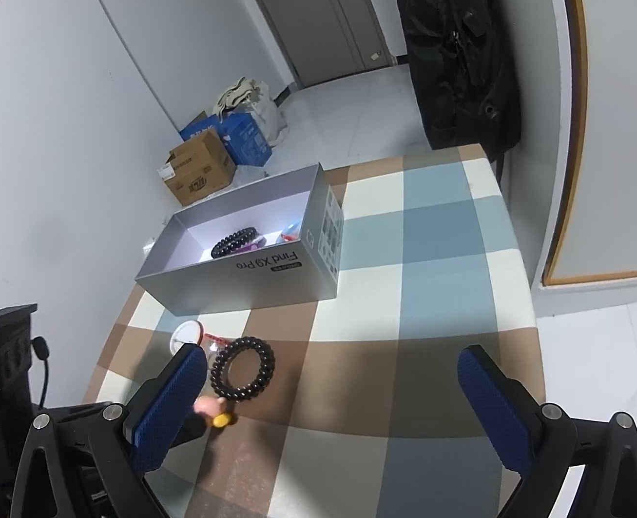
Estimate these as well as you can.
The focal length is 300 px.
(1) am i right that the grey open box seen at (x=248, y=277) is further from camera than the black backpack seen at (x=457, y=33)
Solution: No.
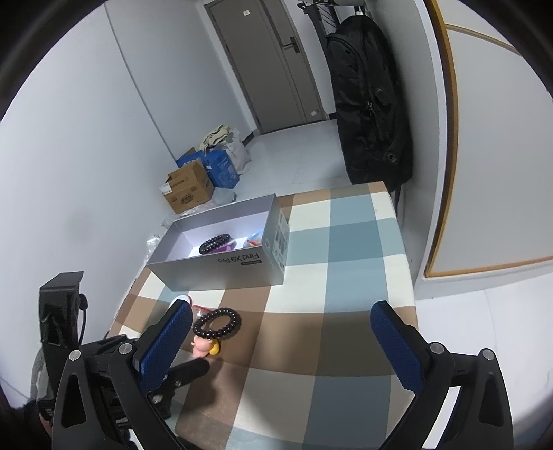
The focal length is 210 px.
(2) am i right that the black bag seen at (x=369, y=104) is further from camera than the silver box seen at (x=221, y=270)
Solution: Yes.
